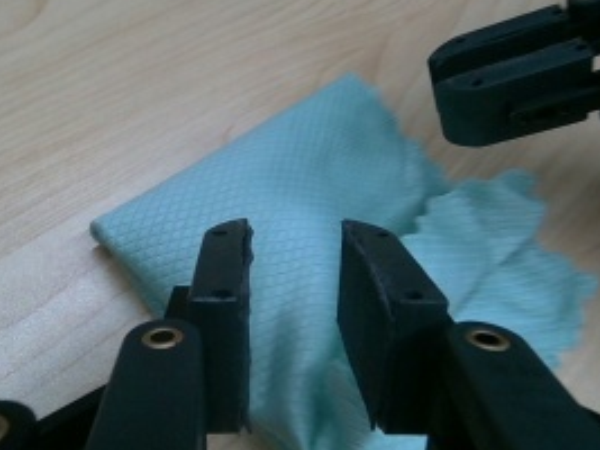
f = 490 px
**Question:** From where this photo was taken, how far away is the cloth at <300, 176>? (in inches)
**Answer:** 6.6 in

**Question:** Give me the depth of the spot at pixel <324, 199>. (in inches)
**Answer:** 6.6 in

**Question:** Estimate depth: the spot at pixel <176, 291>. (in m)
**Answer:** 0.082 m

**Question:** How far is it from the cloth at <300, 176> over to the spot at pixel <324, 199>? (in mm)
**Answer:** 11 mm

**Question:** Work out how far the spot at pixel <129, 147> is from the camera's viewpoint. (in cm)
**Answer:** 16.6 cm

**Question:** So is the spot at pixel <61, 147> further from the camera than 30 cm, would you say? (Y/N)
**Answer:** N

